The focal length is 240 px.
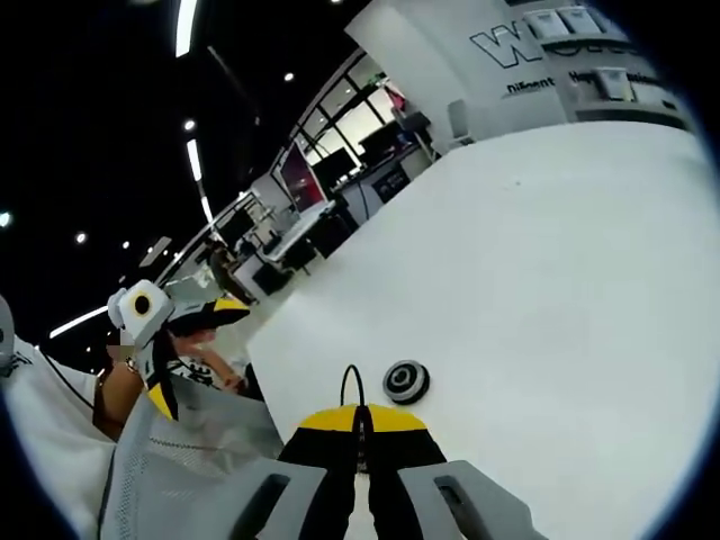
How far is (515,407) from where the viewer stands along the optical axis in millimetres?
138

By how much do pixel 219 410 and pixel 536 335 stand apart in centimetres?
38.4

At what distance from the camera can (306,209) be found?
849 mm

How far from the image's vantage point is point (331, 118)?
3.264m

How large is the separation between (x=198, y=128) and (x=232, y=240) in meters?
1.761

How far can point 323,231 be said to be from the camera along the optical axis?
235.0cm

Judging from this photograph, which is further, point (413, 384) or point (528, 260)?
point (528, 260)

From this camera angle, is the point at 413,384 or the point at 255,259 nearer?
the point at 413,384

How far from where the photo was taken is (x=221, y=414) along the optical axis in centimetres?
24.9

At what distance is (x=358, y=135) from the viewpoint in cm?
324.4

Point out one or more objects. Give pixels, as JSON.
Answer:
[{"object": "ring", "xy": [350, 376]}]

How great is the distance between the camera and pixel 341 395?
0.253 meters

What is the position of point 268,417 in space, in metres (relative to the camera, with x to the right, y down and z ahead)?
(-0.145, 0.201, 0.307)

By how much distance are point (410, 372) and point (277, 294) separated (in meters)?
3.343

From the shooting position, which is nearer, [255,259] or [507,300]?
[507,300]

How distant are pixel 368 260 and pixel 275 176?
5219mm

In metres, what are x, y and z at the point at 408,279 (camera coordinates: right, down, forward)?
(0.070, -0.011, 0.360)

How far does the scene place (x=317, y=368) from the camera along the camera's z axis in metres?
0.322
